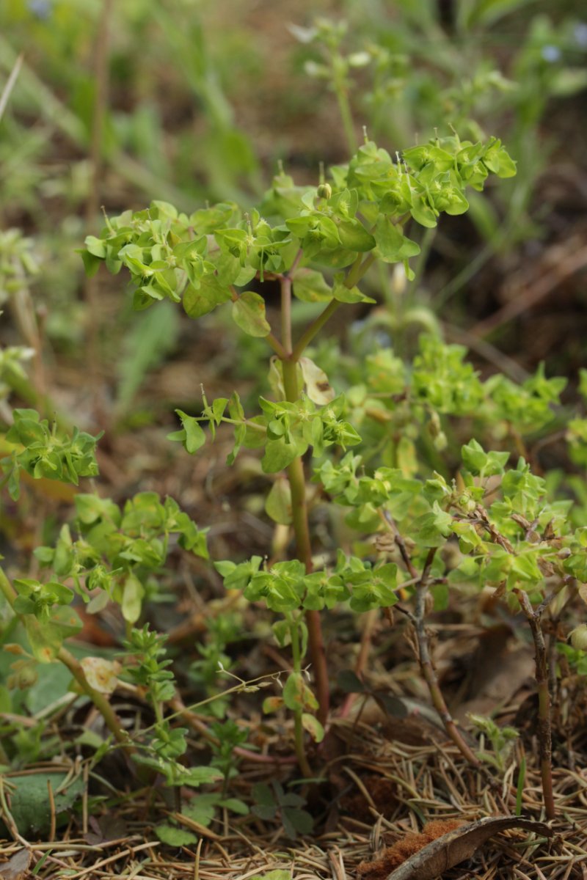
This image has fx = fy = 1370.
Judging true size rather than image size, which is larger, the green stem at (297, 711) or the green leaf at (132, 598)?

green stem

width of the green leaf at (132, 598)? (Unit: mm)

5

Give your best guess for how wide the upright reddish stem at (301, 518) is. (Unit: mm)

4

Which is of larger size, the upright reddish stem at (301, 518) or the green spurge plant at (303, 391)?

green spurge plant

Test: the green spurge plant at (303, 391) width greater than 50 millimeters? Reply YES or NO.

YES

